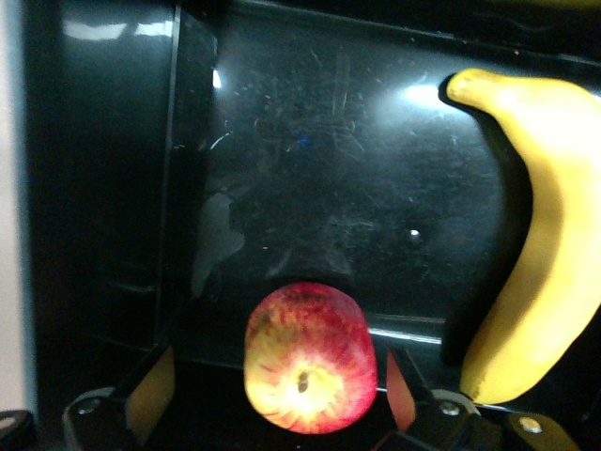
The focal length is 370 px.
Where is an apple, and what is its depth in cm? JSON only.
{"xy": [310, 358], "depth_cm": 16.8}
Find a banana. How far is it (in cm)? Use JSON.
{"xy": [531, 236], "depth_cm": 20.0}
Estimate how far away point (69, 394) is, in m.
0.157
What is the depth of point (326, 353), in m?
0.168
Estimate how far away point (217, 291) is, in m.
0.231
